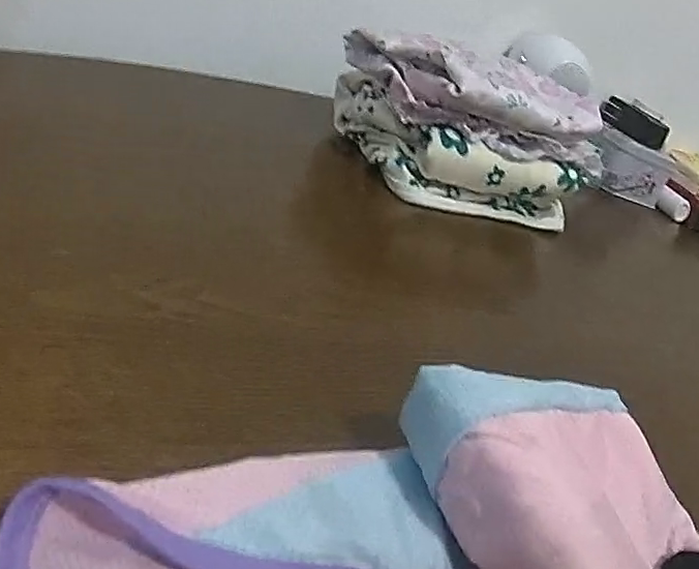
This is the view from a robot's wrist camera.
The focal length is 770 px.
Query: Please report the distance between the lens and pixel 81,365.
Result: It's 238 millimeters away.
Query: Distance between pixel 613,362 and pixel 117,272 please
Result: They're about 267 millimeters apart.
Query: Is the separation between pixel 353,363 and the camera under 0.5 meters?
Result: yep
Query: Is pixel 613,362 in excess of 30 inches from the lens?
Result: nope
